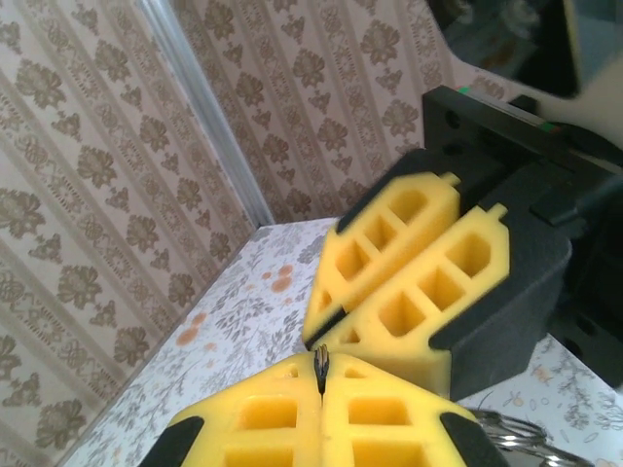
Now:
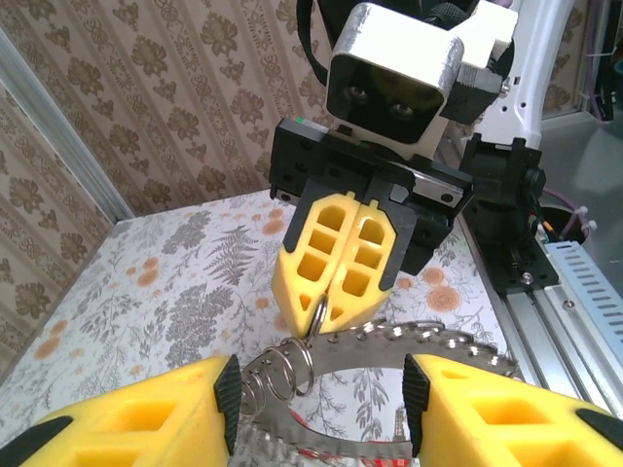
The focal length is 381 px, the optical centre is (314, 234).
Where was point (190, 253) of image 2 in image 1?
hidden
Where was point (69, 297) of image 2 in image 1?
[211, 291]
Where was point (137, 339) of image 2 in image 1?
[265, 344]
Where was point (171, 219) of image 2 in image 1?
[309, 229]
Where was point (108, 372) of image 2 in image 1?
[235, 372]
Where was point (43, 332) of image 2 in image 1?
[186, 320]
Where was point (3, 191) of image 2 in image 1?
[173, 189]
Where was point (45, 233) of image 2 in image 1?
[199, 230]
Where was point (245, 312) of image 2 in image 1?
hidden
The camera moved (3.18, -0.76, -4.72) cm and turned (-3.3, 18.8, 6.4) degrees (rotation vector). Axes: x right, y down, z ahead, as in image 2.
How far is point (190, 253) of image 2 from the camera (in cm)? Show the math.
In image 1: hidden, so can't triangulate
Depth by eye ~ 69.1 cm
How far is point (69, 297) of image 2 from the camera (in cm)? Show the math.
In image 1: (211, 291)
Lens distortion: small
Corrected for the turn = (211, 291) rotated by (3.3, -18.8, -6.4) degrees = (67, 296)
Parallax in x = 67 - 69 = -2 px, too small to triangulate
Depth by eye ~ 68.9 cm
